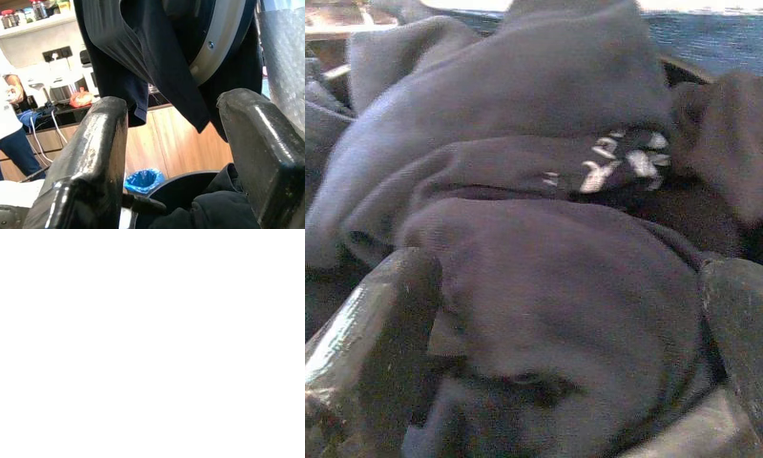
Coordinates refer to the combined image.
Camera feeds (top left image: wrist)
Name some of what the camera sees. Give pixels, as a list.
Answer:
- blue bin (144, 181)

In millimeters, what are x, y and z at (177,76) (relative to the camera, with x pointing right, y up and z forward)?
(32, 47, 309)

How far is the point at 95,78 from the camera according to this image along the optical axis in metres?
0.564

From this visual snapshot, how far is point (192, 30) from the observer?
323mm

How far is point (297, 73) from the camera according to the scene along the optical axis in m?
0.217

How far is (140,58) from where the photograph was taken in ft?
1.264

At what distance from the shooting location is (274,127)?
6.4cm

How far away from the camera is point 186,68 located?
31.6 cm

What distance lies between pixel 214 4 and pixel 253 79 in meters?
0.116

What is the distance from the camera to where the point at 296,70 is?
218mm

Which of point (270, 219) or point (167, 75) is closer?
point (270, 219)

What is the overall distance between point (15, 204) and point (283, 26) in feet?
1.175

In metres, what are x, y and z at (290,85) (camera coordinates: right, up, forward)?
(0.134, 0.028, 0.234)

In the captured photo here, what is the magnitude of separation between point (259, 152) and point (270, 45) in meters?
0.248

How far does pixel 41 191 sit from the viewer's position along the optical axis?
6.6 cm

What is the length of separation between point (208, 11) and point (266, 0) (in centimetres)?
6.7

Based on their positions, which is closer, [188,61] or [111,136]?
[111,136]
